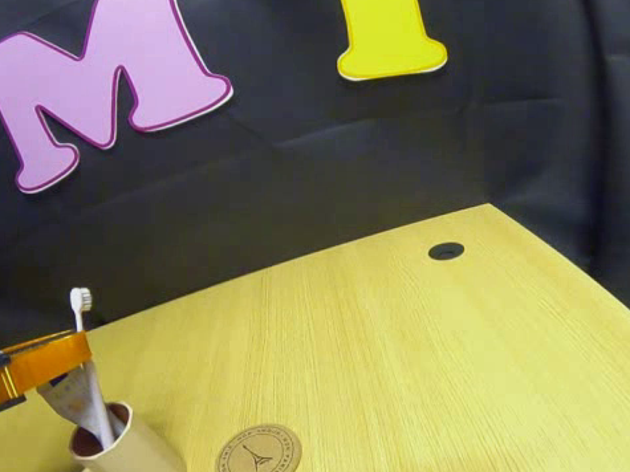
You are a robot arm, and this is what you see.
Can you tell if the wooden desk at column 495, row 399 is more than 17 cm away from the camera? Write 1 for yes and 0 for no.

1

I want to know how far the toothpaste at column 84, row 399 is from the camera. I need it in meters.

0.308 m

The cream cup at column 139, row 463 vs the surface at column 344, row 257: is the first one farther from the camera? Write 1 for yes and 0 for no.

0

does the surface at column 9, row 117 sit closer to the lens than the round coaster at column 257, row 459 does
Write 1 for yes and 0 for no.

0

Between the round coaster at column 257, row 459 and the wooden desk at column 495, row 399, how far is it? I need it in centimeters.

23.6 cm

